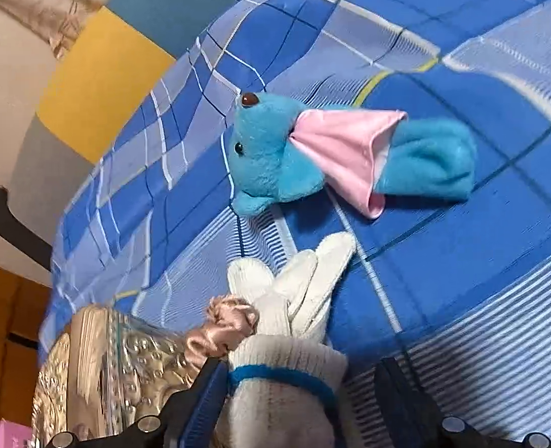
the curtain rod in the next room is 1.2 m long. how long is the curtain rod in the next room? the curtain rod in the next room is 1.2 m long.
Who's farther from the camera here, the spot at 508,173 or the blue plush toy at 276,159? the blue plush toy at 276,159
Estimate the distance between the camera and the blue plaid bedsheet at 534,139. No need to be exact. around 111 mm
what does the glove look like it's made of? knitted fabric
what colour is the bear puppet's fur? the bear puppet's fur is turquoise blue.
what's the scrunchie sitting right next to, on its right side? the scrunchie is right next to the white glove.
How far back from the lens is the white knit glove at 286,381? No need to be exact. around 100 mm
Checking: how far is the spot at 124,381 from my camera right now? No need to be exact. around 106 mm
